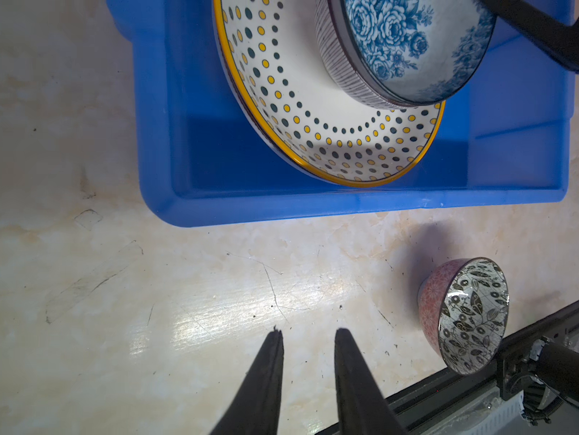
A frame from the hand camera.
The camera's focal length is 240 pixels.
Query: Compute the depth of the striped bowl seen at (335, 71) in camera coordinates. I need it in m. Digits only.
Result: 0.156
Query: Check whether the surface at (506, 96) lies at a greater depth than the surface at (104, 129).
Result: yep
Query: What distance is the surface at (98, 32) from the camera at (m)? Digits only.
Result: 0.174
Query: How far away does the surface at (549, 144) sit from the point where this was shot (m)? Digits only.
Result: 0.227
